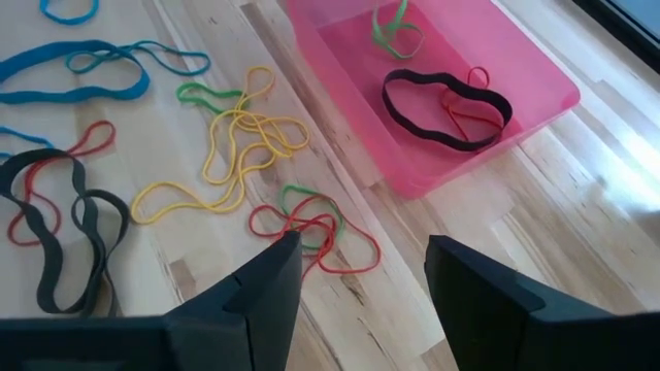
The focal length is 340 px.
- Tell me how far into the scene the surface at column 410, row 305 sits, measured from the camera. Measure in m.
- roughly 0.276 m
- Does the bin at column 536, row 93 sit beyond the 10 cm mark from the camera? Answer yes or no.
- yes
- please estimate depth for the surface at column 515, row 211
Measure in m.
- roughly 0.317 m
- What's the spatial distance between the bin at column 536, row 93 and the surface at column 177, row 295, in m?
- roughly 0.389 m
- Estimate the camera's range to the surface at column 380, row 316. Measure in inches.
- roughly 10.7 in
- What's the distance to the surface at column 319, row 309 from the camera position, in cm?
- roughly 27.0 cm
